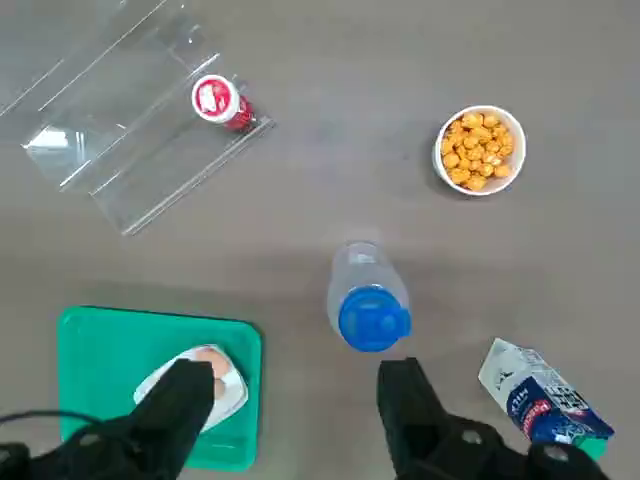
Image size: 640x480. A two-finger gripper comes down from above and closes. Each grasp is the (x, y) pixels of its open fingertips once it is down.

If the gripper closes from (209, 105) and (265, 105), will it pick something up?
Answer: No

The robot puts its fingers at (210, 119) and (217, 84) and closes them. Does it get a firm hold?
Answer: No

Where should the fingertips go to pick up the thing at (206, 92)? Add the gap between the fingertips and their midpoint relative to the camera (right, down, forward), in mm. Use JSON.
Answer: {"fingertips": [[208, 128], [237, 78]], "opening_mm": 74, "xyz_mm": [-130, -181, 498]}

